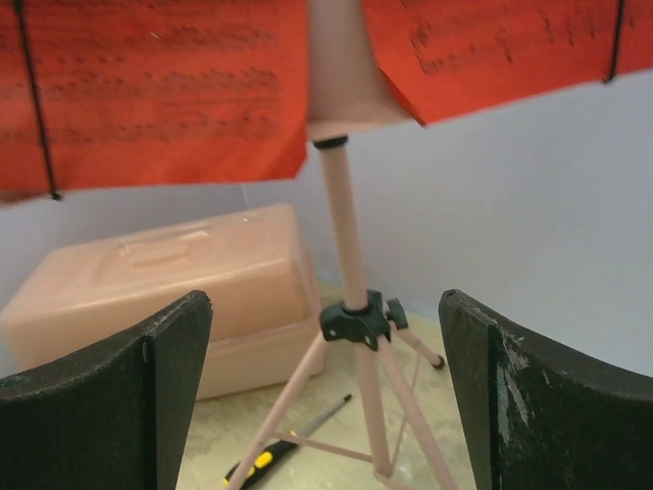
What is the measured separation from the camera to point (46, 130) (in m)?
0.21

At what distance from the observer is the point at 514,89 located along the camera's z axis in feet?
0.70

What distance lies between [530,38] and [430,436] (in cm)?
28.9

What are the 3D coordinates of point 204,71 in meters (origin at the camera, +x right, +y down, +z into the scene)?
(-0.058, -0.082, 0.213)

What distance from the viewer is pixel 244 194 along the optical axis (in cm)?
98.7

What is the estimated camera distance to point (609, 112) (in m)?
0.47

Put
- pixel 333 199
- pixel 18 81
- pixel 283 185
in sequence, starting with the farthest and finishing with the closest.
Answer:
1. pixel 283 185
2. pixel 333 199
3. pixel 18 81

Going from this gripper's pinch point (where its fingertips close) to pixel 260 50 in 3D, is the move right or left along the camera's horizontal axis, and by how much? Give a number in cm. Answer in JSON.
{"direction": "left", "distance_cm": 3.1}

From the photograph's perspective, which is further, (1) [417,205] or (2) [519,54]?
(1) [417,205]

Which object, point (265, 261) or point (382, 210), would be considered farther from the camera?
point (382, 210)

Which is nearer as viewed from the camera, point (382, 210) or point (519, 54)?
point (519, 54)

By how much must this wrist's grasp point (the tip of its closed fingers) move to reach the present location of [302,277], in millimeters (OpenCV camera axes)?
(-31, 24, 429)

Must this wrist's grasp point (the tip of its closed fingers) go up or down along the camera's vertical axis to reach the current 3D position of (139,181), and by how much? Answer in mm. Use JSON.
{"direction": "up", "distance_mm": 48}

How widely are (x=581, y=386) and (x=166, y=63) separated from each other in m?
0.21

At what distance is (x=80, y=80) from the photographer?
0.698 ft

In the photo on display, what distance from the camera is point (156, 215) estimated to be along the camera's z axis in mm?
841

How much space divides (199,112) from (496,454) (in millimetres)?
187

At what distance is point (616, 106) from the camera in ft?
1.51

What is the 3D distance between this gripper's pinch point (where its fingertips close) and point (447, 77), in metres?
0.13

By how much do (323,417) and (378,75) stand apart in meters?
0.49

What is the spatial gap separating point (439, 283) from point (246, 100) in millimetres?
576

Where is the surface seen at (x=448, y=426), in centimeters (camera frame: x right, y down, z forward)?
(15.6, 23.2, 56.1)

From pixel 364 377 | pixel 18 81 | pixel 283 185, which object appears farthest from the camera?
pixel 283 185

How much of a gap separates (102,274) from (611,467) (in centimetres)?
65.8

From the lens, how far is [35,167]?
0.697 ft

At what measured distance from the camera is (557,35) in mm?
217

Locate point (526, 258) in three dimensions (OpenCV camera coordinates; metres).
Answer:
(0.273, 0.019, 0.600)
